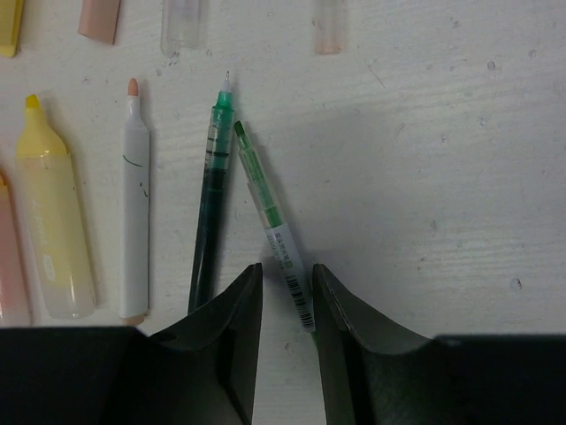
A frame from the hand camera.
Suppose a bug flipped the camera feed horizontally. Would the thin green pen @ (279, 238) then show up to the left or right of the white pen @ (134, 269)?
left
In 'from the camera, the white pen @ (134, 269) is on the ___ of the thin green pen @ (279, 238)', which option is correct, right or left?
left
